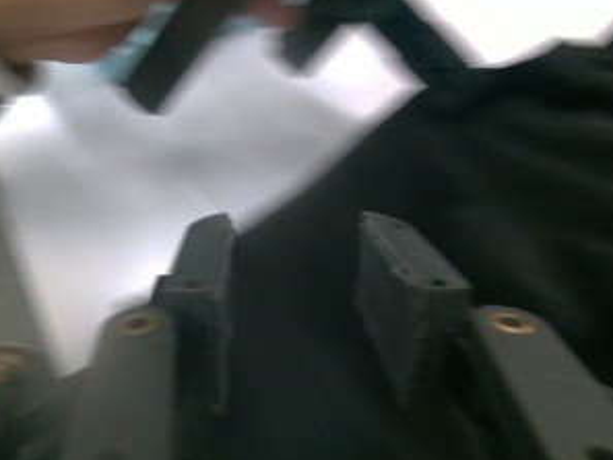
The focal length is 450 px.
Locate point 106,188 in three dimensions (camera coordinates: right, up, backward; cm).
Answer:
(-10.2, 2.1, -21.9)

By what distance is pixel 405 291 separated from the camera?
0.079 m

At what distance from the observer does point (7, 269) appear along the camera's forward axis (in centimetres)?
102.7

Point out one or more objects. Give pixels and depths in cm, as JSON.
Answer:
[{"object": "black cloth", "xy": [543, 182], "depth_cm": 20.5}]

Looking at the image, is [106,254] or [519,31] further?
[519,31]

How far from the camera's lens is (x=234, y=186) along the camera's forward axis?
0.712 ft

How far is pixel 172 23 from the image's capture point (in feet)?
0.593

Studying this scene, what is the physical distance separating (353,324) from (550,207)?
9.7 cm

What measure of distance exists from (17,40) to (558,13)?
1.033 feet

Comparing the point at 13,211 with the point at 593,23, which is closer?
the point at 13,211

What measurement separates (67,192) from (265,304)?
4.84 inches

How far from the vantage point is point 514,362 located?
6.5cm

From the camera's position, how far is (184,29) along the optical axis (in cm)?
18.2

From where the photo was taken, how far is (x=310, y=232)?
19.7 cm

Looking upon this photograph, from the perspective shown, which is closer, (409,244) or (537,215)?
(409,244)

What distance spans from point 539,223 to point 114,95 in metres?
0.239

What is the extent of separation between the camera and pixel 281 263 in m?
0.189

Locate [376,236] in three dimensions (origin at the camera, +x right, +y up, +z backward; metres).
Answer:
(0.014, -0.001, -0.097)
